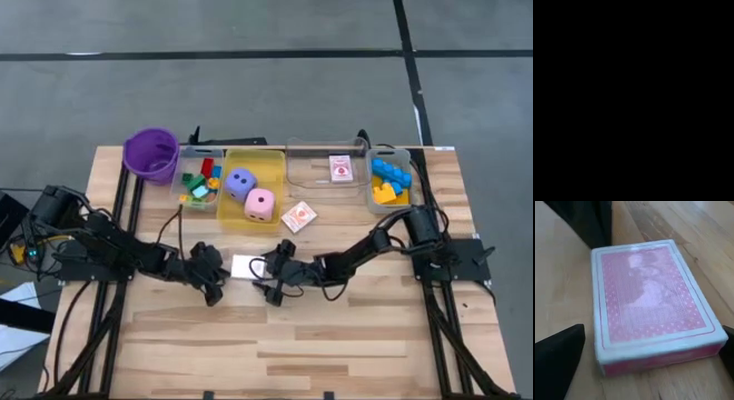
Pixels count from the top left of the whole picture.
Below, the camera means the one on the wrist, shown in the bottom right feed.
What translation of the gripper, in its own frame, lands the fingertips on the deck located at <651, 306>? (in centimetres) left by 0.1 centimeters; up by 1.8 centimeters; back by 0.3 centimeters
